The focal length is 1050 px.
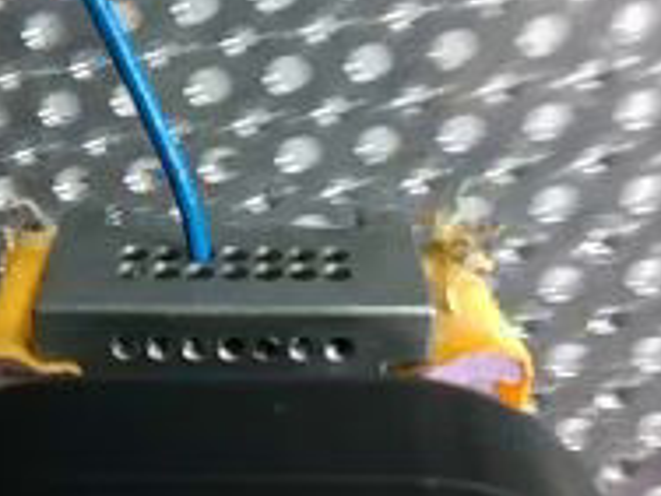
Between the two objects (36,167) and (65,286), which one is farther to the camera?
(36,167)

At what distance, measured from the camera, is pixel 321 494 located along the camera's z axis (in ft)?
0.257

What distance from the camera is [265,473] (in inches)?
3.14

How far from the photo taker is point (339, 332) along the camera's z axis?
12.2cm

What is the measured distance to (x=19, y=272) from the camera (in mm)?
131

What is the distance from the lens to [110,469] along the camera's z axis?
7.9cm

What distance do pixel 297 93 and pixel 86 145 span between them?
2.26 inches

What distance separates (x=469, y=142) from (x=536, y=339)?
53 millimetres

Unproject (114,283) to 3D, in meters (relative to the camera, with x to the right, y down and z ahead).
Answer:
(-0.026, 0.004, 0.124)

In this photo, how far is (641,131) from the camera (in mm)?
252

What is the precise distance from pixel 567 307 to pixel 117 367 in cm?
16.6

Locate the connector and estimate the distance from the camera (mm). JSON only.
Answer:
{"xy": [219, 304], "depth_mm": 121}

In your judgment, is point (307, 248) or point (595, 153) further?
point (595, 153)

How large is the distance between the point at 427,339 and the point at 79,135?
0.168m

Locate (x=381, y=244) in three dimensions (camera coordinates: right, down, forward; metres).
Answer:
(0.006, 0.000, 0.133)

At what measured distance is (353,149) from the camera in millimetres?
261

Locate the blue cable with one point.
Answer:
(103, 22)

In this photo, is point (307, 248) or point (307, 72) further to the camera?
point (307, 72)

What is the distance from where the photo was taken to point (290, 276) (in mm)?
126
